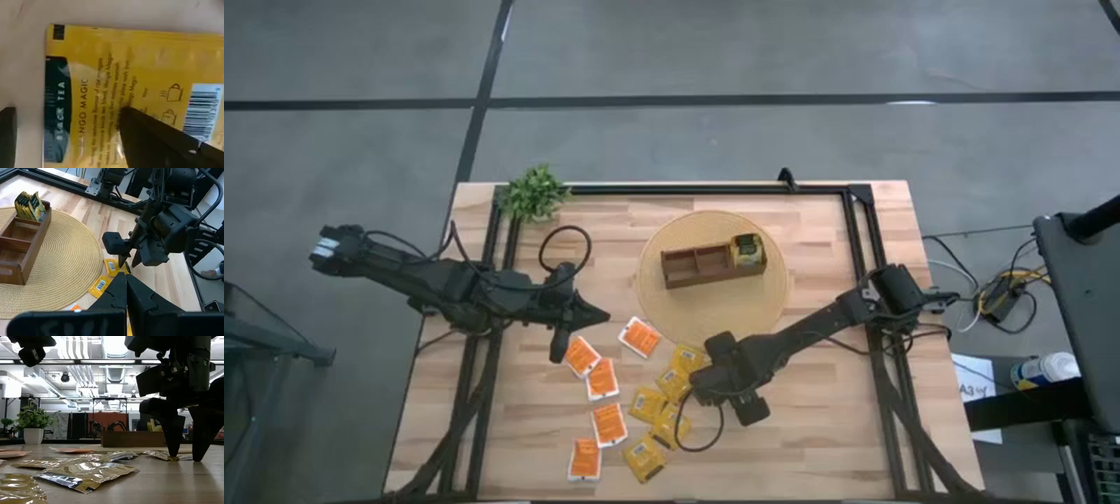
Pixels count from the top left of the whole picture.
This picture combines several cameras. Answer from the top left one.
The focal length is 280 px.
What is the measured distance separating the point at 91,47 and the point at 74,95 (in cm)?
1.8

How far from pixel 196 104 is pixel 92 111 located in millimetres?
40

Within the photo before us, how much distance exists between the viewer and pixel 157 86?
0.357 feet

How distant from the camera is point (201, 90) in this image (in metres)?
0.114

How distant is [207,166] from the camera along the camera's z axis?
70mm

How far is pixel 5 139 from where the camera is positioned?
0.081 metres

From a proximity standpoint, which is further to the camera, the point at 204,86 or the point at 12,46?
the point at 204,86

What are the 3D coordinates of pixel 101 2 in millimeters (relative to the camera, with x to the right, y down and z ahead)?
(-4, -28, 98)

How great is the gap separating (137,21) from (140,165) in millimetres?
49

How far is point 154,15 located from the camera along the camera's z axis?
10.4 cm

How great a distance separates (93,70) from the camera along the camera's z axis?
102mm

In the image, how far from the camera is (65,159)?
0.111 meters

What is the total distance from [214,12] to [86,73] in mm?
50

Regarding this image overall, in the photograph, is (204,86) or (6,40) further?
(204,86)

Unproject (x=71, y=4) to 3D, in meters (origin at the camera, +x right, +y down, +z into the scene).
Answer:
(-0.014, -0.027, 0.095)

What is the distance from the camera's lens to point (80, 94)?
103mm
